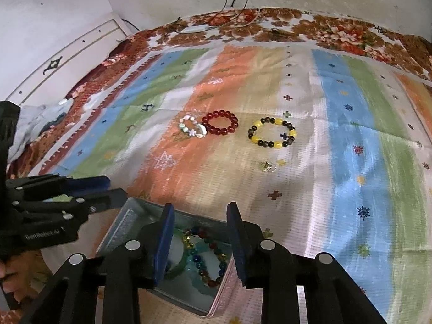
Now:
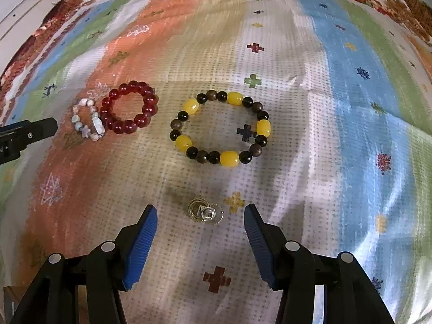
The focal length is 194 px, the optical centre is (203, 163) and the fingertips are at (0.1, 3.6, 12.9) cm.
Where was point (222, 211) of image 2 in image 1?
[275, 166]
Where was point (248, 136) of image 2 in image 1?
[285, 137]
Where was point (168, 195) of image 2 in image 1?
[248, 161]
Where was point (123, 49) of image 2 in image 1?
[207, 91]
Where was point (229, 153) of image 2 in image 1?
[278, 143]
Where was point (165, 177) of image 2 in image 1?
[246, 153]
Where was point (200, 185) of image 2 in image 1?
[264, 156]
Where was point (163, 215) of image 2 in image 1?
[246, 169]
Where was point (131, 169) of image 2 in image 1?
[227, 150]
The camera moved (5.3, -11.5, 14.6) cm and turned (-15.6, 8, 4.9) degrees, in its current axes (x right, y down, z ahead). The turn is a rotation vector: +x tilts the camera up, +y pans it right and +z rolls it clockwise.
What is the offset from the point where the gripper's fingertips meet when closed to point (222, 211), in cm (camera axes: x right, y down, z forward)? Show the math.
Same point in image 1: (275, 166)
Lens distortion: small
Corrected for the turn = (275, 166) rotated by (15.6, -8, -4.9) degrees = (245, 108)
Parallax in y = 108 - 211 = -103 px
Pixels from centre = 108 - 163 = -55 px
Depth = (focal length * move down - pixels from centre * move ahead) / parallax = (194 * (-11.5) - (-55) * 14.6) / (-103) = (-2231 - (-803)) / (-103) = -1428 / (-103) = 13.9 cm
Right of the camera = (x - centre x) * depth / focal length = (222 - 203) * 13.9 / 194 = 1.4 cm
Down from the camera = (y - centre y) * depth / focal length = (211 - 163) * 13.9 / 194 = 3.4 cm
Offset = (right, down, depth) - fingertips = (1.4, 3.4, 13.9) - (0.1, 3.6, 12.9) = (1.3, -0.2, 1.0) cm
Would the fingertips close on that exact spot? maybe
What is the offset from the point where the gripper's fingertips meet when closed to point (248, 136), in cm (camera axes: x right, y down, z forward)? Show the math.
Same point in image 1: (285, 137)
Lens distortion: small
Corrected for the turn = (285, 137) rotated by (15.6, -8, -4.9) degrees = (255, 76)
Parallax in y = 76 - 136 = -60 px
Pixels from centre = 76 - 163 = -87 px
Depth = (focal length * move down - pixels from centre * move ahead) / parallax = (194 * (-11.5) - (-87) * 14.6) / (-60) = (-2231 - (-1270.2)) / (-60) = -960.8 / (-60) = 16.0 cm
Right of the camera = (x - centre x) * depth / focal length = (248 - 203) * 16.0 / 194 = 3.7 cm
Down from the camera = (y - centre y) * depth / focal length = (136 - 163) * 16.0 / 194 = -2.2 cm
Offset = (right, down, depth) - fingertips = (3.7, -2.2, 16.0) - (0.1, 3.6, 12.9) = (3.6, -5.8, 3.1) cm
Would the fingertips close on that exact spot? no
